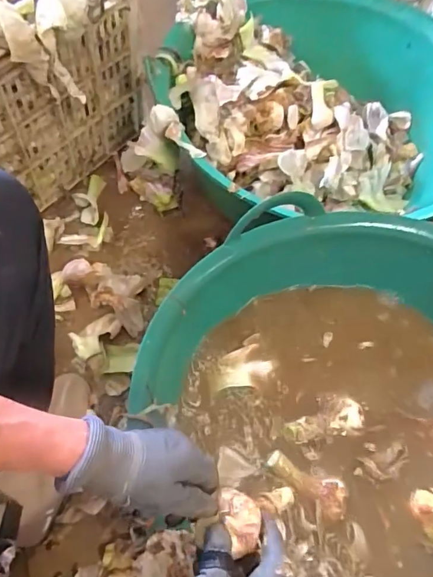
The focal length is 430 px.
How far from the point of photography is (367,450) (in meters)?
0.56

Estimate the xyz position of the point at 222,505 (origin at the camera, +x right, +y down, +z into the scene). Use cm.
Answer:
(0.4, 17.4, 33.3)

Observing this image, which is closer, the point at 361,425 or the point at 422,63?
the point at 361,425

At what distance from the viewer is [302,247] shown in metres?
0.62

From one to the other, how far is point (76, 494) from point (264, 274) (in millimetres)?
396

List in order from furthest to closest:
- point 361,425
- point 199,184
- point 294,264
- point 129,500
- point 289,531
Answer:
point 199,184 > point 294,264 > point 361,425 > point 289,531 > point 129,500

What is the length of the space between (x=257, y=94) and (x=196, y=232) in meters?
0.26

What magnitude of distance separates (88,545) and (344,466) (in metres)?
0.35

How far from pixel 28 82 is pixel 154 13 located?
2.648 ft

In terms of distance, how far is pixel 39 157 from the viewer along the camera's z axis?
0.72 m

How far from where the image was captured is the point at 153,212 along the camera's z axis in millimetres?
827

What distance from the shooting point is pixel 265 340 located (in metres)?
0.61

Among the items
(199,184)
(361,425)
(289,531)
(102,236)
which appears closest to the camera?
(289,531)

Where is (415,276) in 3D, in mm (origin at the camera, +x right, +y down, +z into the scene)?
(279, -13, 648)

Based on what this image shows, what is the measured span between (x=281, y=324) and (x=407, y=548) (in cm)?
31.3

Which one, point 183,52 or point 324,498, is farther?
point 183,52

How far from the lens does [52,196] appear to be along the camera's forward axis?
2.610ft

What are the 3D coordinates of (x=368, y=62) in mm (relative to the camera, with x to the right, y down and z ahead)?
(295, -438, 924)

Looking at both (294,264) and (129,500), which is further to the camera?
(294,264)

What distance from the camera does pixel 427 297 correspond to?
2.157 feet

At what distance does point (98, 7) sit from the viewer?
657mm

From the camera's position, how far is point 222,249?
0.56m

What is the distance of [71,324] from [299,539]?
0.45m
